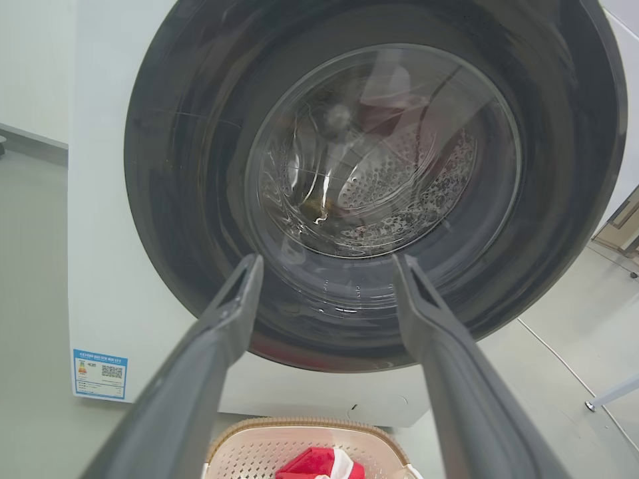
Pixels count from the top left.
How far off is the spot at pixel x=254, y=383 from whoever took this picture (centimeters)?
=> Roughly 51.3 centimeters
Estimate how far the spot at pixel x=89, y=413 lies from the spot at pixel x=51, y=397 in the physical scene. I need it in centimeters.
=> Roughly 6.0 centimeters
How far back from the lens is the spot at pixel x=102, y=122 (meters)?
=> Roughly 0.293 meters
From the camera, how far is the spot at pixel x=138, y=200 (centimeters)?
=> Roughly 31.7 centimeters
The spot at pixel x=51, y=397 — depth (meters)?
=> Roughly 0.470 meters
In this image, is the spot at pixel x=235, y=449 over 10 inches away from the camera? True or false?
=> True
